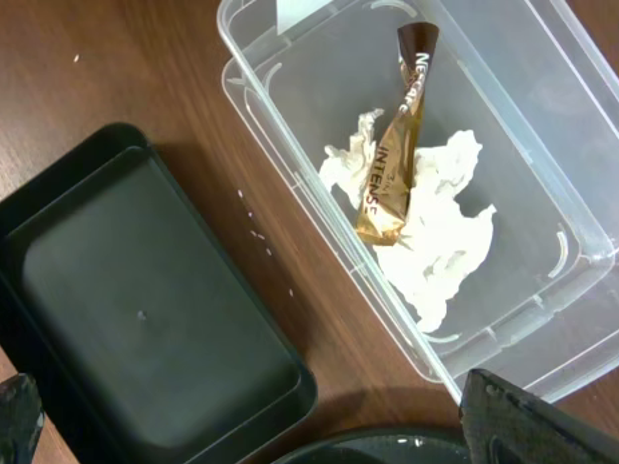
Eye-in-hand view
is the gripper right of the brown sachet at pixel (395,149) no
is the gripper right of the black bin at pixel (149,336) yes
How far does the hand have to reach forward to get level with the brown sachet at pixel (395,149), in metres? ~0.260 m
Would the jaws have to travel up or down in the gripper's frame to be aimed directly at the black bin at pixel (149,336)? down
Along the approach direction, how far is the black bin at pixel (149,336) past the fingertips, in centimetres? ~22.5 cm
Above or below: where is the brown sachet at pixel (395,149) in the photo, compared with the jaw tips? above
